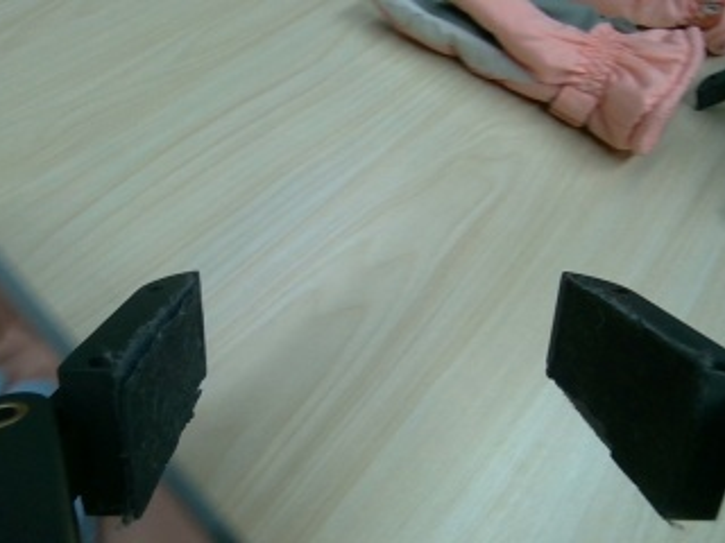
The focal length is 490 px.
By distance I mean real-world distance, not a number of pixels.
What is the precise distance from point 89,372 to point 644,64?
329 millimetres

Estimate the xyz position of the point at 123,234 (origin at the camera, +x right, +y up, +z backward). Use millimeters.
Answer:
(-115, 18, -229)

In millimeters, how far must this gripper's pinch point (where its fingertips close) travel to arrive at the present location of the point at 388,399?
118

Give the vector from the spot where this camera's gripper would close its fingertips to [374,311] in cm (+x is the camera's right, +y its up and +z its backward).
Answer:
(0.2, -1.3, -12.4)

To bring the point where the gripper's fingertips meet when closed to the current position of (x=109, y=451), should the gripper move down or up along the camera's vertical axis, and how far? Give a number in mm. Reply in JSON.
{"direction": "down", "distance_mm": 18}

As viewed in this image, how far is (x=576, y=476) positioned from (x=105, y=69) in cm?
32.2

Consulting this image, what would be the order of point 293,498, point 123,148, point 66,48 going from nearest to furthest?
point 293,498
point 123,148
point 66,48

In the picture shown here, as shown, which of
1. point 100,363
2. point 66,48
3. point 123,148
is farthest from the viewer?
point 66,48

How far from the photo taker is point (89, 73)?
267mm

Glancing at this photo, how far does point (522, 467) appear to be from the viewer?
21.8 centimetres

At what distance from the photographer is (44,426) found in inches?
2.27

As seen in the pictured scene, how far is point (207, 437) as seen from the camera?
0.20 meters

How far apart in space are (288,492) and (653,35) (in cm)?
33.4

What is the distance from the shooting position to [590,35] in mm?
306

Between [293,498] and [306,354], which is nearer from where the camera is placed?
[293,498]

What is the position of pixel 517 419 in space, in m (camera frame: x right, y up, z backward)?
(0.070, -0.068, -0.227)

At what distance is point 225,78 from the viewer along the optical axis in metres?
0.29

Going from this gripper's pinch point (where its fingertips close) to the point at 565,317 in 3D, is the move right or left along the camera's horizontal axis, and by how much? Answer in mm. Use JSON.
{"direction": "right", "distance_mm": 34}

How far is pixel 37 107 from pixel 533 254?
0.28 metres

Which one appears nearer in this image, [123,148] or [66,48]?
[123,148]

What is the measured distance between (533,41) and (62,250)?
0.28 meters

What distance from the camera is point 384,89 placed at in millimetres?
308

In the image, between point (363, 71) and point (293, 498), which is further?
point (363, 71)

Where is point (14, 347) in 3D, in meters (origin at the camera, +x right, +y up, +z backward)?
(-0.140, -0.031, -0.188)

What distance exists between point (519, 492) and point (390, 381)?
7.1 cm

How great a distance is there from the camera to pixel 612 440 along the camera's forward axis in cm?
8.5

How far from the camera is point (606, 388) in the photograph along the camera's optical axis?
0.09 m
